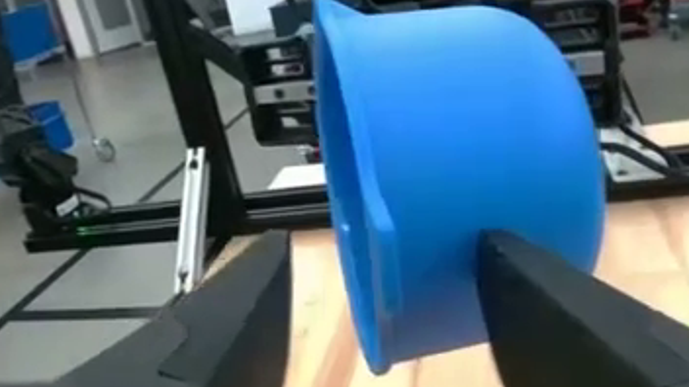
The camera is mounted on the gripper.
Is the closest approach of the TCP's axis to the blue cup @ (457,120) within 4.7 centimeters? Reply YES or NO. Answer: YES
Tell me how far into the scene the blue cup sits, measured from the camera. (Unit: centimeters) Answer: 10.7 centimeters
